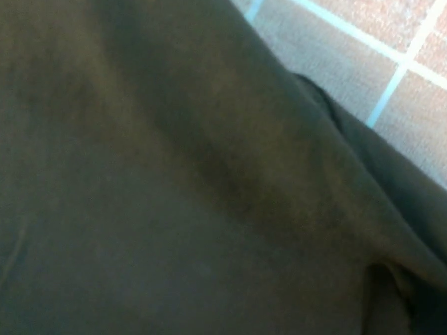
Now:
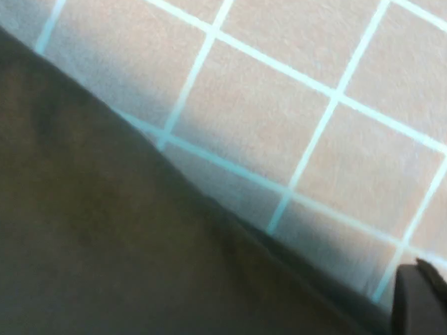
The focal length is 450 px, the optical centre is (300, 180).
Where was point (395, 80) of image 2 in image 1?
out of view
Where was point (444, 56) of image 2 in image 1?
out of view
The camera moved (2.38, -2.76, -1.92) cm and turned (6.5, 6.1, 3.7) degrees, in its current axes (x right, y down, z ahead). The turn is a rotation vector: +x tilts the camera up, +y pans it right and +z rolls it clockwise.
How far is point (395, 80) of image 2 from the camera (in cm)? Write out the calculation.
Match in image 1: out of view, so can't triangulate
Depth by eye ≈ 15.4 cm
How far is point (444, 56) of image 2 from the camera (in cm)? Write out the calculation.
Match in image 1: out of view, so can't triangulate
Depth by eye ≈ 15.5 cm
